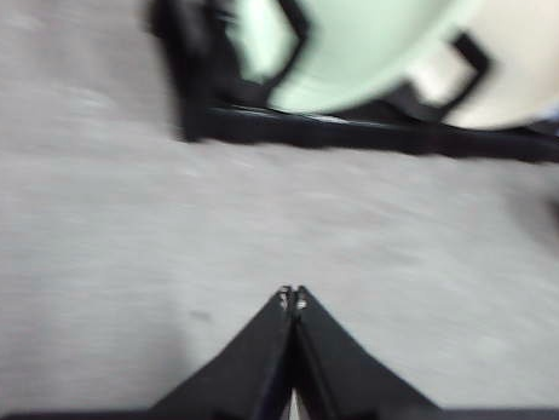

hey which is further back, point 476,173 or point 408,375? In this photo, of point 476,173 and point 408,375, the more distant one is point 476,173.
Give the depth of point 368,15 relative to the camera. The depth of point 368,15 is 32 cm.
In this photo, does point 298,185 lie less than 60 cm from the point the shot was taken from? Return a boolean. true
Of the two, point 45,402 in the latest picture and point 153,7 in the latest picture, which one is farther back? Of point 45,402 in the latest picture and point 153,7 in the latest picture, the one with the larger depth is point 153,7 in the latest picture.
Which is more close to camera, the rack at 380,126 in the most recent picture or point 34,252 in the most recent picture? Of the rack at 380,126 in the most recent picture and point 34,252 in the most recent picture, the lower depth value goes to point 34,252 in the most recent picture.
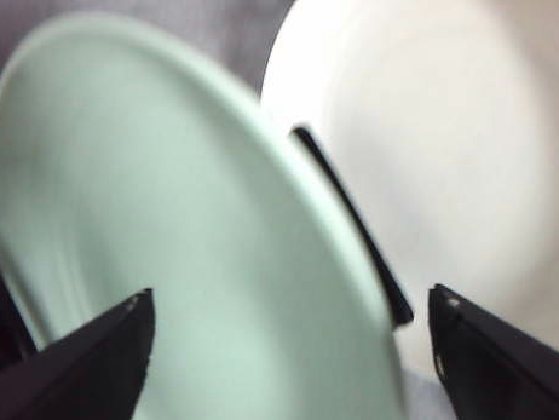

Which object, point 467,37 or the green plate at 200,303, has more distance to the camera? Depth comparison of point 467,37 and the green plate at 200,303: the farther is point 467,37.
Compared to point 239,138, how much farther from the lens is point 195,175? The range offset of point 195,175 beyond point 239,138 is 2 cm.
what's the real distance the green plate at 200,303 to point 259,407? From the green plate at 200,303 to point 259,407 it is 4 cm.
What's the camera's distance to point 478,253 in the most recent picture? The picture puts point 478,253 in the most recent picture at a depth of 25 cm.
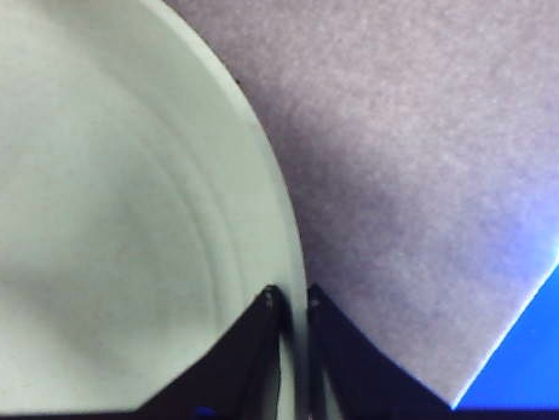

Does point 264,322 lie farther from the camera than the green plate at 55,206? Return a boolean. false
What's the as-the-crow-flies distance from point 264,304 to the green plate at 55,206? Measured in 3D, the distance from point 264,304 to the green plate at 55,206 is 7 cm.
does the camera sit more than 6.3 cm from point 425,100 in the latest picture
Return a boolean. true
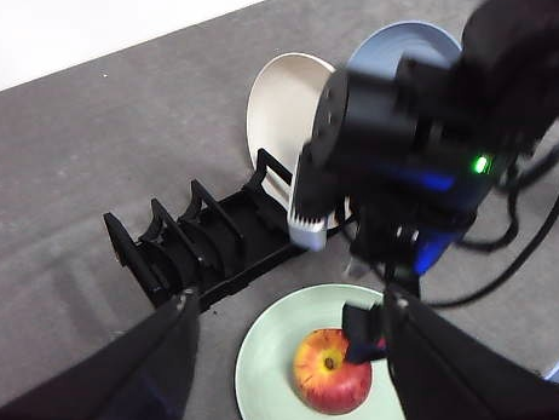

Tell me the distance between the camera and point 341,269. The camera sees point 341,269 at a depth of 63 cm.
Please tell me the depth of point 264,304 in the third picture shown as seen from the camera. Along the camera's viewing axis, point 264,304 in the third picture shown is 12 cm out.
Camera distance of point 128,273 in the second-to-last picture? The estimated depth of point 128,273 in the second-to-last picture from the camera is 15 cm.
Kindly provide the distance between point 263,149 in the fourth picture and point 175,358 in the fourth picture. A straight line from point 263,149 in the fourth picture to point 175,358 in the fourth picture would be 56 cm long.
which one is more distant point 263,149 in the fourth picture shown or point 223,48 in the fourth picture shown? Of point 263,149 in the fourth picture shown and point 223,48 in the fourth picture shown, the more distant from the viewpoint is point 223,48 in the fourth picture shown.
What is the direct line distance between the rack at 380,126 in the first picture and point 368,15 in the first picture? A string stretched from the rack at 380,126 in the first picture to point 368,15 in the first picture would measure 8 cm.
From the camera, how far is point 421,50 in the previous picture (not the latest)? Point 421,50 in the previous picture (not the latest) is at a depth of 14 cm.
